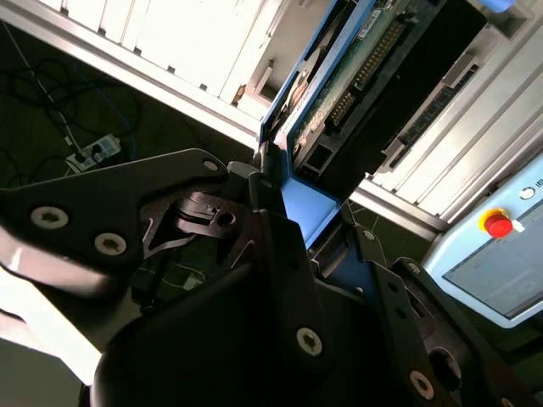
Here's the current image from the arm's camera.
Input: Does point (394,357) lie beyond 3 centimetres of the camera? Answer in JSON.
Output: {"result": true}
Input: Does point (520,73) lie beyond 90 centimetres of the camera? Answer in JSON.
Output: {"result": false}
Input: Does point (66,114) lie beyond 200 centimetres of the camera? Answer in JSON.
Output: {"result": false}
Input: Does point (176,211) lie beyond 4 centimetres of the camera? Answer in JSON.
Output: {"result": true}
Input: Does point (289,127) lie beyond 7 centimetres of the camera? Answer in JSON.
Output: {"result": true}
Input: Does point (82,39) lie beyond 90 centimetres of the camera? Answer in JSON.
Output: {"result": false}
